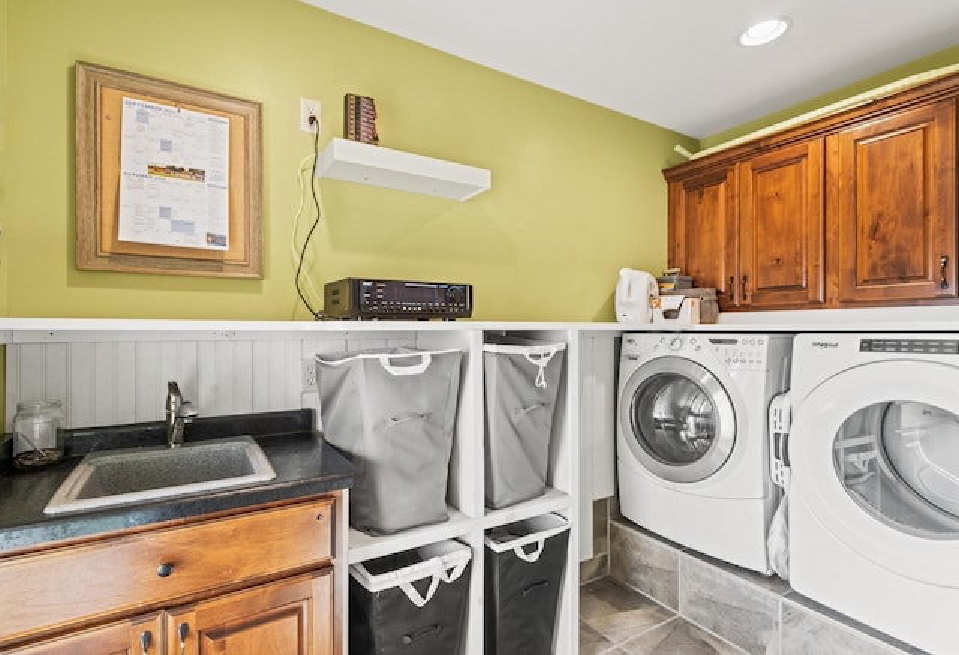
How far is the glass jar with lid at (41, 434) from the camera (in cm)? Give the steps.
Endpoints: (38, 400), (38, 467)
Real size: about 18.4 cm
Size in pixels = 467 - 400 = 67 px
Focal length: about 520 px
Depth = focal length * real size / size in pixels = 520 * 18.4 / 67 = 142.8 cm
